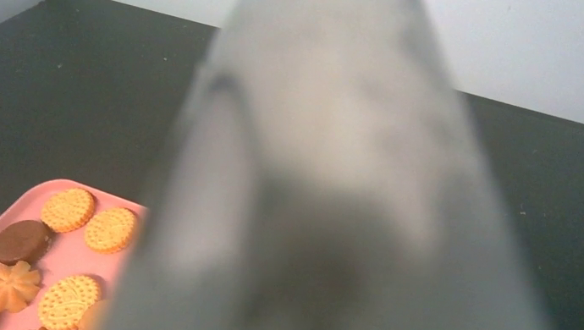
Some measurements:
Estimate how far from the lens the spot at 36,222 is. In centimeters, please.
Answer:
~33.6 cm
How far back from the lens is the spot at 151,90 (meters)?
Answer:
~0.500 m
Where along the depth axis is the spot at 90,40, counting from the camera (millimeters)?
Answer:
~588 mm
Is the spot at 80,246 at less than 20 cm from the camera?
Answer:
no
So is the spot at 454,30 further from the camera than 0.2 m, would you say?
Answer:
yes
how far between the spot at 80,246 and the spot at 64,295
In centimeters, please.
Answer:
~5.3 cm
